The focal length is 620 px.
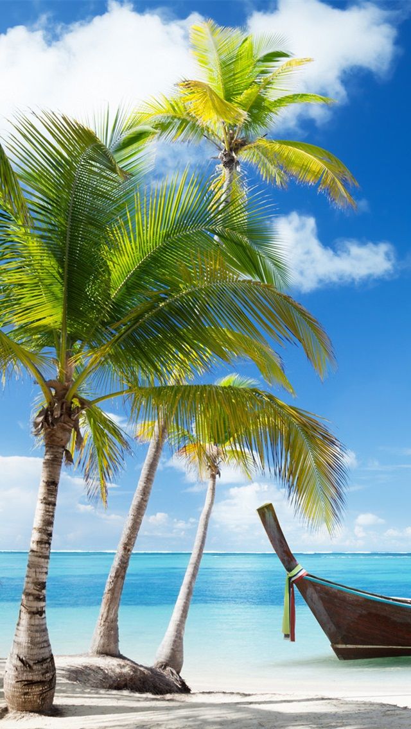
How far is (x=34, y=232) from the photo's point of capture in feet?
18.9

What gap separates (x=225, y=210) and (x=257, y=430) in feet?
7.02

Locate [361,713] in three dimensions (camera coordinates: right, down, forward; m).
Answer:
(1.37, 3.08, 5.50)

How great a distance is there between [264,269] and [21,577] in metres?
49.3

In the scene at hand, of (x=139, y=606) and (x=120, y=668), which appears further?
(x=139, y=606)

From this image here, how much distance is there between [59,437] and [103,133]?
3.18m

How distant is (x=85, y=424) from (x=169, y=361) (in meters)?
4.12

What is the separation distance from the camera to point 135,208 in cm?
596

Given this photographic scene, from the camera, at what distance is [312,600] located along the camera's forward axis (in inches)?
460

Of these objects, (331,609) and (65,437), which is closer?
(65,437)

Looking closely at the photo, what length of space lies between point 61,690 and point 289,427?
352 cm

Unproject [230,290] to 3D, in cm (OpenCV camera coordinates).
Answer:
(23, -66, 557)

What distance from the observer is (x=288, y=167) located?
11414mm

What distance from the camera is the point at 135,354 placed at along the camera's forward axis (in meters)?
5.88

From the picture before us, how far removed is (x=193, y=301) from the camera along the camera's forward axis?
5.67 meters

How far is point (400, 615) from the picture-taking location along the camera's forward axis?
11.7 meters

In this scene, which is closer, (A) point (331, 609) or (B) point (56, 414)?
(B) point (56, 414)

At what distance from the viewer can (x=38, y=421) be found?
5.53 meters

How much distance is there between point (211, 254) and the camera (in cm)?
582

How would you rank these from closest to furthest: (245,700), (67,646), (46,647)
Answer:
1. (46,647)
2. (245,700)
3. (67,646)

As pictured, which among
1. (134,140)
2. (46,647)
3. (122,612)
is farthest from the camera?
(122,612)

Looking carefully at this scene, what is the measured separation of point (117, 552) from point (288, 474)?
386cm

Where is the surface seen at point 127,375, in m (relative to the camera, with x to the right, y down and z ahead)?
(-0.78, 0.11, 6.21)
